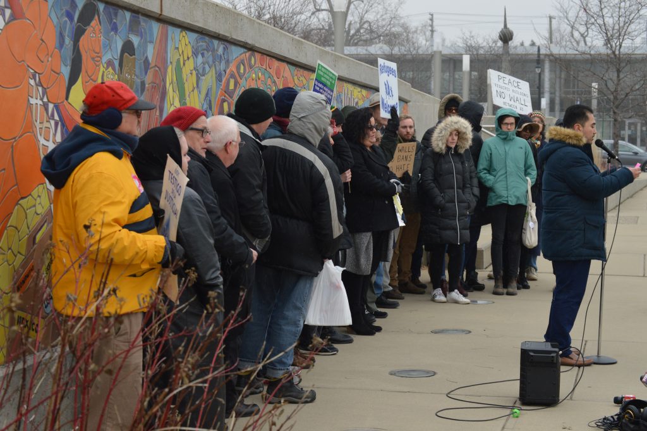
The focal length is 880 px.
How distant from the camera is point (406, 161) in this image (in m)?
9.16

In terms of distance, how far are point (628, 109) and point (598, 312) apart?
20.9m

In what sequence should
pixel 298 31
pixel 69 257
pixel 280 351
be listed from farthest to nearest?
pixel 298 31, pixel 280 351, pixel 69 257

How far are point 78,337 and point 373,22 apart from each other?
56.6 metres

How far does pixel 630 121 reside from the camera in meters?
64.8

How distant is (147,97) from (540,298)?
5905 mm

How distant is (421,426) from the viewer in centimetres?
541

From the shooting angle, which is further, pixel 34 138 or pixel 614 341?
pixel 614 341

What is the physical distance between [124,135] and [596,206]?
4034mm

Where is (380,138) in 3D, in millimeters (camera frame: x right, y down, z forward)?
(579, -780, 8922)

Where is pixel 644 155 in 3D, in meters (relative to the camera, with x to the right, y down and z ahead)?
(14.74, -2.75, 40.44)

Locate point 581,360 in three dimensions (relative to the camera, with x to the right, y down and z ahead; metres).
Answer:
(2.06, 1.15, 7.02)

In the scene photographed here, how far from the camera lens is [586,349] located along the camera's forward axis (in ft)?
25.1

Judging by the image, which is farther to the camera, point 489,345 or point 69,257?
point 489,345

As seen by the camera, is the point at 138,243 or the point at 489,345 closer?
the point at 138,243

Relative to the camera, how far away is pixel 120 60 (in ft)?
18.6

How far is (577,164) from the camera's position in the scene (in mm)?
6637

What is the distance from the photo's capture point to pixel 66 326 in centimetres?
234

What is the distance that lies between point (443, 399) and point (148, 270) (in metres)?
2.73

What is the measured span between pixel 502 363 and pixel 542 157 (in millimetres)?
1681

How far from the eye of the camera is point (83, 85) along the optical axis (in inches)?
203

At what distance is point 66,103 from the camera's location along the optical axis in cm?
499

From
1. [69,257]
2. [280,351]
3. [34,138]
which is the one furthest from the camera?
[280,351]
